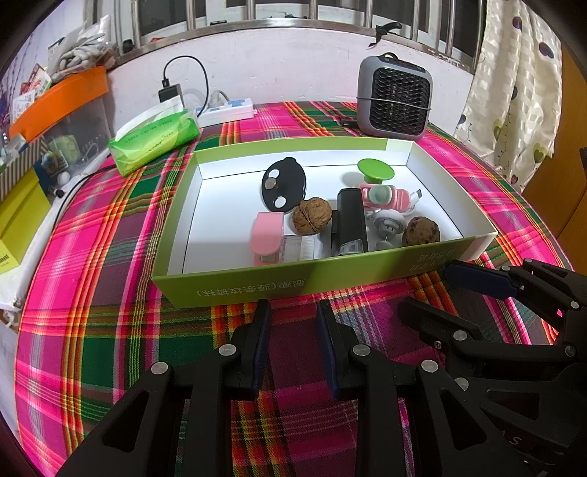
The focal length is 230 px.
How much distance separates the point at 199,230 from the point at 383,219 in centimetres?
14.0

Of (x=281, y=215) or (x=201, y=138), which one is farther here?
(x=201, y=138)

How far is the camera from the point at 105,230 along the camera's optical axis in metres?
0.175

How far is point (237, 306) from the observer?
0.129m

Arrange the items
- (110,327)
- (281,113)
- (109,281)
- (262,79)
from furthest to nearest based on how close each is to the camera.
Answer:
(262,79) > (281,113) > (109,281) > (110,327)

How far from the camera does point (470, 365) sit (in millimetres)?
62

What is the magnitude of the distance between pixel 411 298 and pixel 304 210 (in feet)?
0.287

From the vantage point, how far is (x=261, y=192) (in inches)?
7.82

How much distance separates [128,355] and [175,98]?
1.114 ft

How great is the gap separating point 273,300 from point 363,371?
7.4 cm

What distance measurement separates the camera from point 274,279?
0.113 metres

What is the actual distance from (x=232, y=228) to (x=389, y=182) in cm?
16.2

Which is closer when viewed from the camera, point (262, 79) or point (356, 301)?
point (356, 301)

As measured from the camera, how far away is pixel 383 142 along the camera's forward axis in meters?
0.210

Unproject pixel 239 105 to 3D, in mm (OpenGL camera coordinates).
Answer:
(-99, 264, -344)

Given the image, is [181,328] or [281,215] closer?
[181,328]

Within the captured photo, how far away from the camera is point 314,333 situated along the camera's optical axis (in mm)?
120

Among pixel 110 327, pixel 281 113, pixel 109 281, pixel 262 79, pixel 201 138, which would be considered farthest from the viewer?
pixel 262 79

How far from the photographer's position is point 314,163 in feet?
0.729

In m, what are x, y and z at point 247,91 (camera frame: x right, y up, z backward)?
(-0.107, 0.370, -0.427)

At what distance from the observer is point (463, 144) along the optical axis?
0.349 metres

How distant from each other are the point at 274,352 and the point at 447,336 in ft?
0.295

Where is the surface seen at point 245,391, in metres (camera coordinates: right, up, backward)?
(-0.016, -0.047, -0.063)
